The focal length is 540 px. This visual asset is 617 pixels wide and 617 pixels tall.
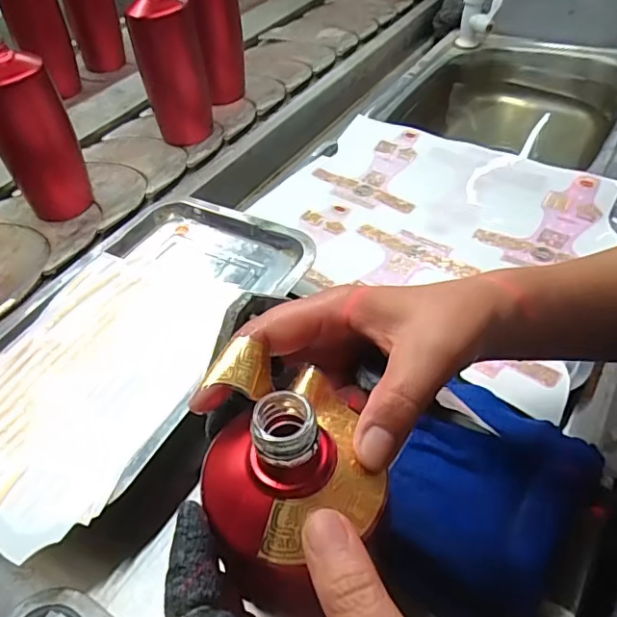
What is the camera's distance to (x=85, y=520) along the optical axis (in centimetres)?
33.5

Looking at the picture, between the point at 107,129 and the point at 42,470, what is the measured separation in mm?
563

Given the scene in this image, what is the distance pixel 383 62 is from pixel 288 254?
59.3cm

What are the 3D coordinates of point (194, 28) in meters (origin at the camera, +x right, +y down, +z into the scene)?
(-0.147, -0.362, 0.671)

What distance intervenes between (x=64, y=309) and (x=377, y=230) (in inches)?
13.00

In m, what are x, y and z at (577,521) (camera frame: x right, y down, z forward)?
(0.165, 0.130, 0.345)

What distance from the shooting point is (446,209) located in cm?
60.9

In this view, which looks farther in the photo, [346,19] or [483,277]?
[346,19]

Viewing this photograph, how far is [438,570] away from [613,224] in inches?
16.16

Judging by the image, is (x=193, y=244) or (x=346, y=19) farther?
(x=346, y=19)

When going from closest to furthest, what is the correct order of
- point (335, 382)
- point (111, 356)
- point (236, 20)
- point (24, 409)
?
point (335, 382)
point (24, 409)
point (111, 356)
point (236, 20)

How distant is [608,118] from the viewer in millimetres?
867

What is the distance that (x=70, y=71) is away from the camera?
88.7 centimetres

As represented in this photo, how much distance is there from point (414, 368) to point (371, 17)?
94.3cm

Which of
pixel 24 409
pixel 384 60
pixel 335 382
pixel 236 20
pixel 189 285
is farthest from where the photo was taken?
pixel 384 60

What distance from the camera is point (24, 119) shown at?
55.5cm

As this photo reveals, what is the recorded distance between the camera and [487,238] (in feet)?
1.88

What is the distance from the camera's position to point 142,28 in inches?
24.89

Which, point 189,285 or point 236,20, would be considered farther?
point 236,20

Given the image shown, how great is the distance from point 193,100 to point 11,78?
260 millimetres

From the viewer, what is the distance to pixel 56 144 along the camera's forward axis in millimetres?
589

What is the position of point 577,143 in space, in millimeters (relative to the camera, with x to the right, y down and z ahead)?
(429, -267, 875)

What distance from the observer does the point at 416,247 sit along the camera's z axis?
57.0 cm
